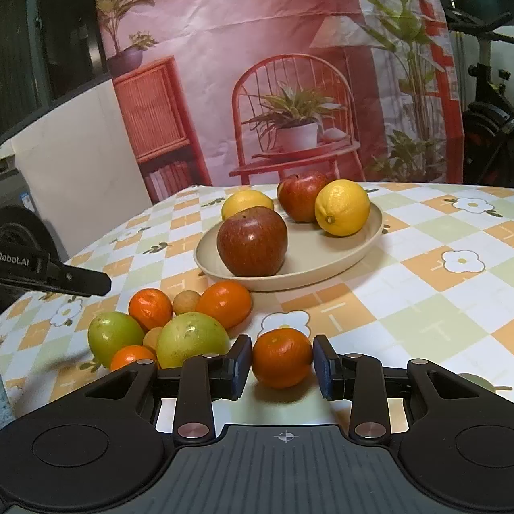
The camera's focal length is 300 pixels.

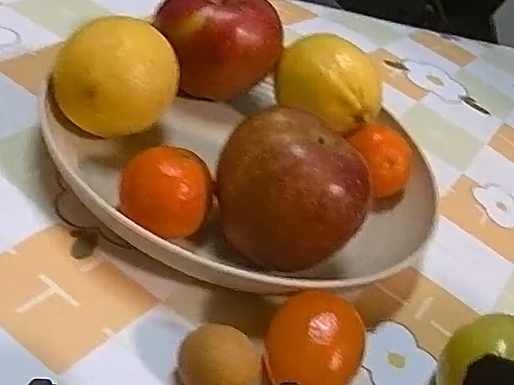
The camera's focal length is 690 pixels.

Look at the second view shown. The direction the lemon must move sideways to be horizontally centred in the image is right.
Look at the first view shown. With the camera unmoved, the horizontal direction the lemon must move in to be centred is left.
